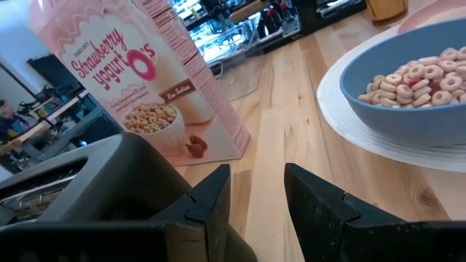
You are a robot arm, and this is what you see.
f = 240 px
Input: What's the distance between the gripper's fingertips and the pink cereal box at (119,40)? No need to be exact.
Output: My estimate: 11 inches.
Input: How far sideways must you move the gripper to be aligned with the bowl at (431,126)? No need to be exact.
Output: Should be 6 inches right.
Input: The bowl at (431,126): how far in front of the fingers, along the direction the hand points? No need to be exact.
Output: About 3 inches.
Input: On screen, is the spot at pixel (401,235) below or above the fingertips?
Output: The spot at pixel (401,235) appears below the fingertips in the camera image.
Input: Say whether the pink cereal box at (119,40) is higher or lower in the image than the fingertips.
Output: In the image, the pink cereal box at (119,40) appears higher than the fingertips.
